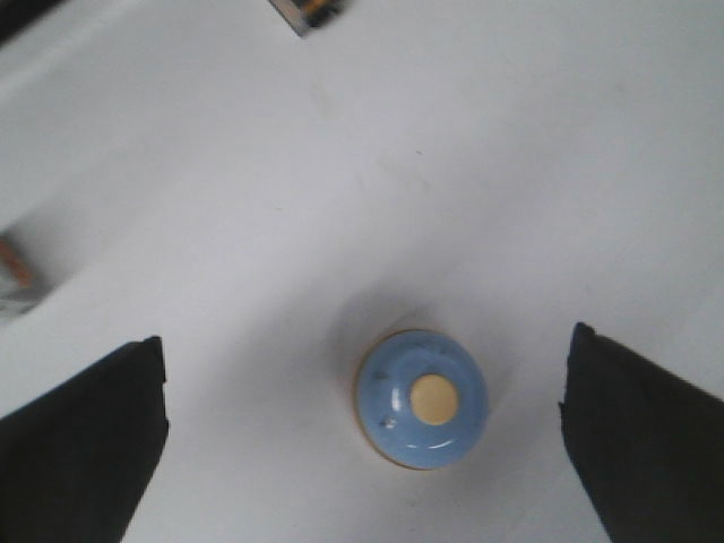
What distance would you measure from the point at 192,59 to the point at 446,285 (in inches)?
6.80

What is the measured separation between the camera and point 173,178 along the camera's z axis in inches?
10.69

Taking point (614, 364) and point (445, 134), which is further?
point (445, 134)

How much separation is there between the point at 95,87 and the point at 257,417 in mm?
179

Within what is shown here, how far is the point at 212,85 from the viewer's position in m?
0.284

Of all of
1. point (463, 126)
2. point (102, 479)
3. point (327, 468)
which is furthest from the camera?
point (463, 126)

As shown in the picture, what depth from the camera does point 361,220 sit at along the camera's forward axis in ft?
0.910

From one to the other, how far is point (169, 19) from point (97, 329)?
0.525 feet

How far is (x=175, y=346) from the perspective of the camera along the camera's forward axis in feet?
0.836

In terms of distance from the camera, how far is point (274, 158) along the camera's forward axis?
10.99 inches

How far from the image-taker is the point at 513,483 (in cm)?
25.7

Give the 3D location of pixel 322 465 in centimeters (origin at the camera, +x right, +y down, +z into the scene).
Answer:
(-1.8, 9.9, 25.1)

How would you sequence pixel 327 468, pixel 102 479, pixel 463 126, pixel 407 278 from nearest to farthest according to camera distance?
1. pixel 102 479
2. pixel 327 468
3. pixel 407 278
4. pixel 463 126

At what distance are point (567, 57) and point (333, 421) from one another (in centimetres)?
23.1

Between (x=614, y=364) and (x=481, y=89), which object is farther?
(x=481, y=89)

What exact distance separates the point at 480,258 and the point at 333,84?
0.118m

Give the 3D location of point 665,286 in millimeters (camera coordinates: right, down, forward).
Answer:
(155, 21, 287)

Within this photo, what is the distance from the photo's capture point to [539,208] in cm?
28.9

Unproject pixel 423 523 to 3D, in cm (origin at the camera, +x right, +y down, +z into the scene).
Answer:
(2.7, 12.4, 25.0)

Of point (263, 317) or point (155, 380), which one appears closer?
point (155, 380)

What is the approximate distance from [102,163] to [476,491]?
23.4cm

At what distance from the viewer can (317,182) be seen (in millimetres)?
279

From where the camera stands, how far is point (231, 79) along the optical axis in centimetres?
28.6
